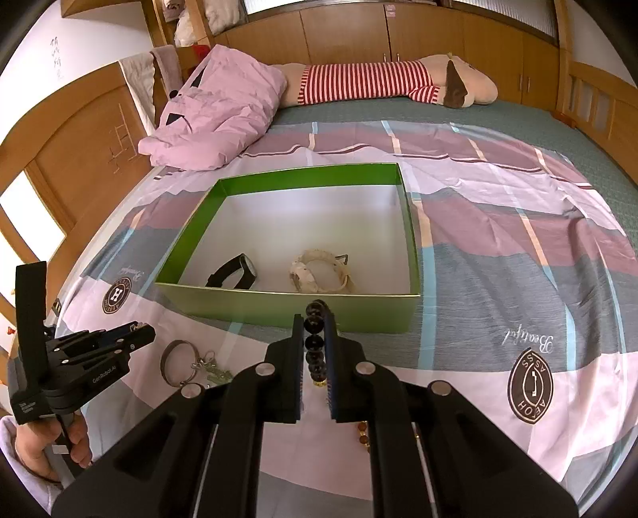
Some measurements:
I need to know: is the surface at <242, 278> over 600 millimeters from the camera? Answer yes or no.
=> no
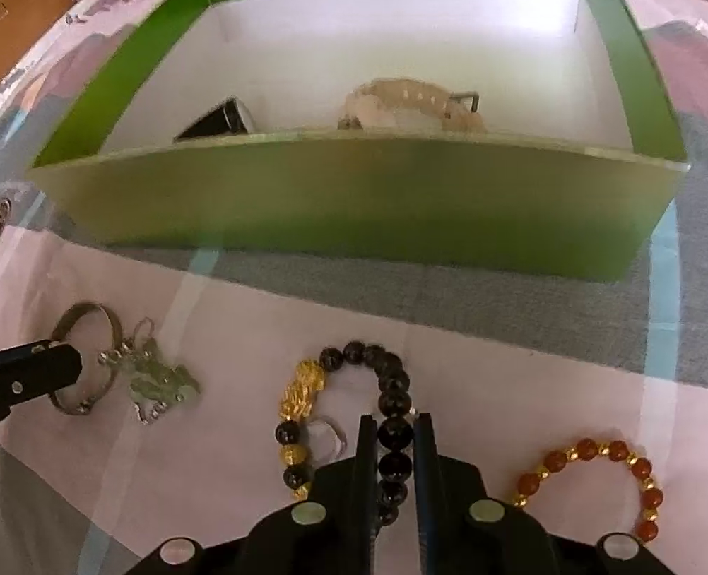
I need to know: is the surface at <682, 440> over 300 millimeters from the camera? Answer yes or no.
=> no
